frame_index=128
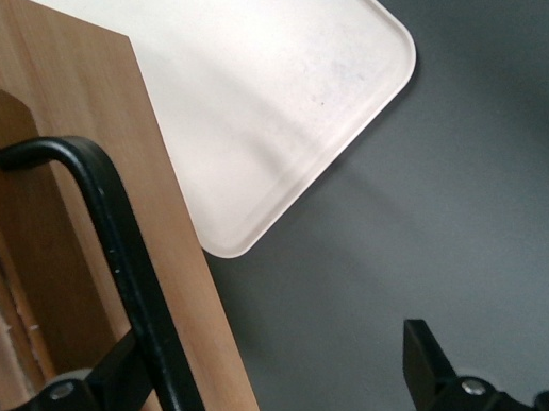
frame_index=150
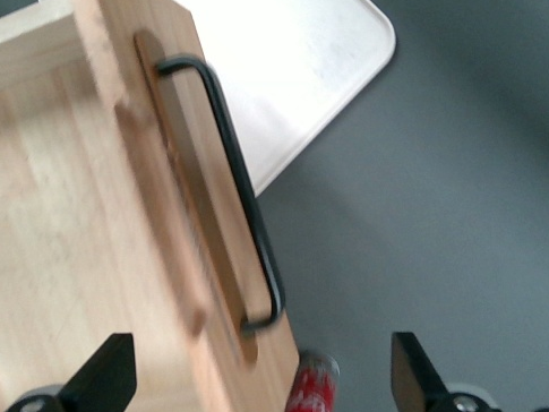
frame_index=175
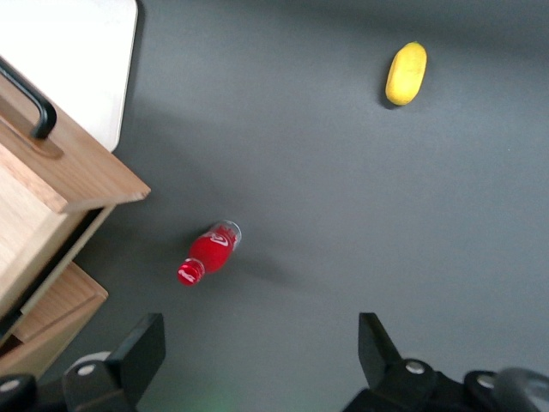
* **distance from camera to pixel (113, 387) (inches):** 3.8
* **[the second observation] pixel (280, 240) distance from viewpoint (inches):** 20.9
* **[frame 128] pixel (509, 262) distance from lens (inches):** 13.1
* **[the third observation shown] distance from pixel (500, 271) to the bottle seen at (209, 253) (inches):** 18.9
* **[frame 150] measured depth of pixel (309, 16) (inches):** 18.5
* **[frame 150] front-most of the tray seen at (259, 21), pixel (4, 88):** pixel (4, 88)
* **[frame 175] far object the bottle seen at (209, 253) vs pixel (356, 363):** pixel (356, 363)
